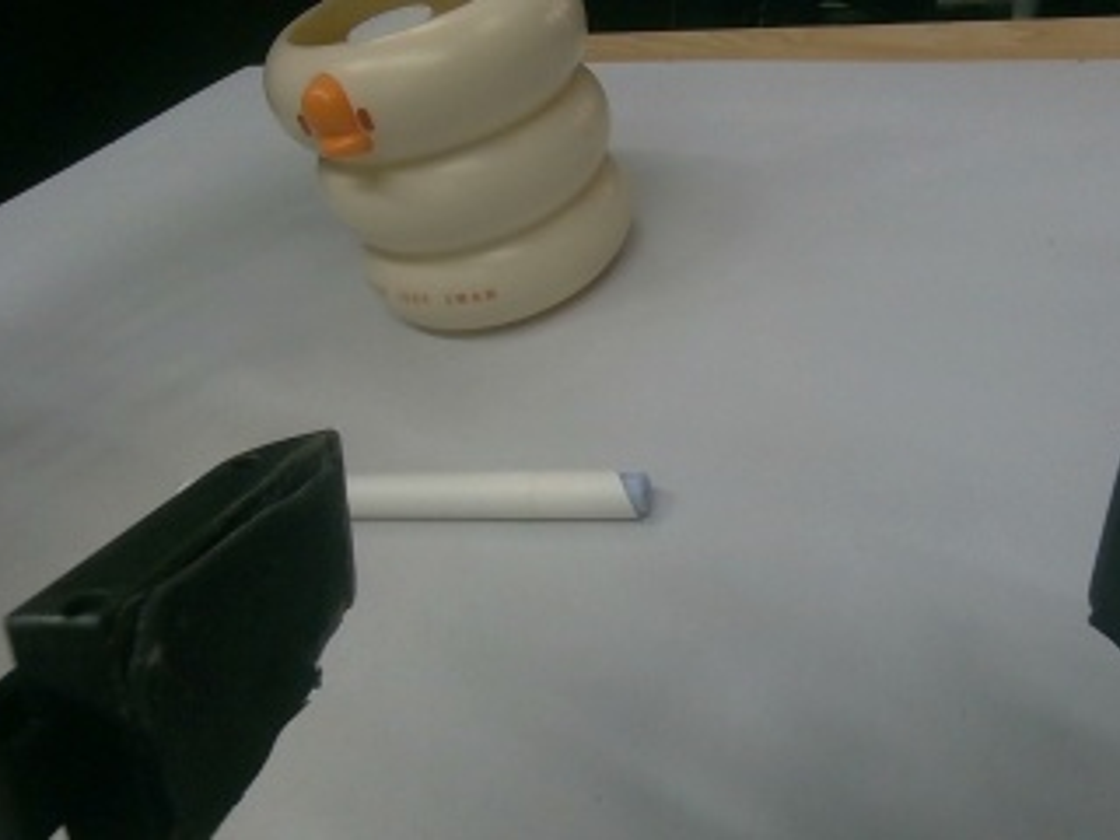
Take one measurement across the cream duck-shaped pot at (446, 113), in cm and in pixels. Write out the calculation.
True span ≈ 9.4 cm
Edge pixels: (322, 185), (607, 114)
Apparent span = √((607 − 322)² + (185 − 114)²) = 294 px
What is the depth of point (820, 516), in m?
0.19
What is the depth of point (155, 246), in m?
0.39
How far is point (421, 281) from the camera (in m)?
0.25
